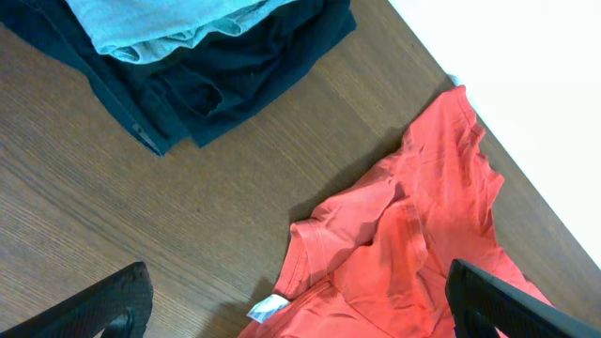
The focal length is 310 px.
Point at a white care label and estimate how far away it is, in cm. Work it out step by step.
Pixel: (274, 303)
Edges: (252, 318), (281, 297)
Size in pixels = √((281 - 252)² + (318 - 297)²) = 36 px
Physical size ≈ 3.6 cm
Depth = focal length · physical size / size in pixels = 310 · 3.6 / 36 = 31.0 cm
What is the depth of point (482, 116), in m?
0.456
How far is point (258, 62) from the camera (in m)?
0.285
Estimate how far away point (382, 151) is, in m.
0.385
